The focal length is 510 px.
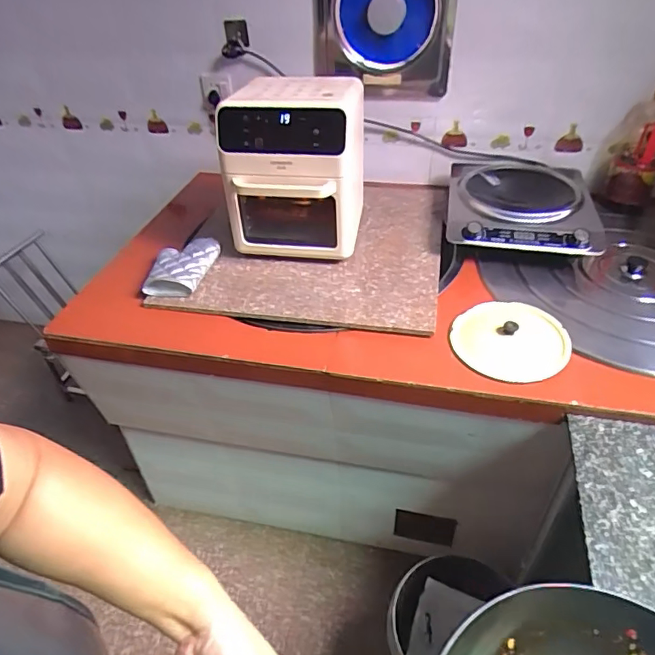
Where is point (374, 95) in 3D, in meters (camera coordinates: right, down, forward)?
(0.117, -0.581, 1.266)

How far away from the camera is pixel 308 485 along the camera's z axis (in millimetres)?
1314

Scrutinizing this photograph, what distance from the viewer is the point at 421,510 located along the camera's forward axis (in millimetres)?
1261

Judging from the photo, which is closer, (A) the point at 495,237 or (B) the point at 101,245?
(A) the point at 495,237

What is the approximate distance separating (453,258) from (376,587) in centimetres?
87.8

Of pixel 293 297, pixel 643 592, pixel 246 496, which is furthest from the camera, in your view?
pixel 246 496

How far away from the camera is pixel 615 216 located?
1.272 metres

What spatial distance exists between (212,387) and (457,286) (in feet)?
1.790

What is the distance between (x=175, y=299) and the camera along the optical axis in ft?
3.424

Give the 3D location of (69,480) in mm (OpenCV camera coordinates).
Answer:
(-219, 130, 429)

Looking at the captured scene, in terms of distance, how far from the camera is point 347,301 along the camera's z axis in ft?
3.384

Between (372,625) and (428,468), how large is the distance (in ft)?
1.353

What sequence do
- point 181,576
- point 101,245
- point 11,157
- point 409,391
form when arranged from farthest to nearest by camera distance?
point 101,245, point 11,157, point 409,391, point 181,576

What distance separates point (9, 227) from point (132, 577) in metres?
1.842

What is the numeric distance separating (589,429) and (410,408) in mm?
294

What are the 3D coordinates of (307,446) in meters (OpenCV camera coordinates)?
(-0.046, 0.270, 1.148)

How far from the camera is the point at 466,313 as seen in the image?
0.971 meters

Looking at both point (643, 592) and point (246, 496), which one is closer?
point (643, 592)

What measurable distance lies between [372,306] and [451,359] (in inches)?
7.56

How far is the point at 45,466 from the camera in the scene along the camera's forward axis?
41.9 cm

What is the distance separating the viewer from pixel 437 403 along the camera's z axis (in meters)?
0.902

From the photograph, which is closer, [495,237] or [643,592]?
[643,592]

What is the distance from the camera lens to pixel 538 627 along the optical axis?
0.544 metres
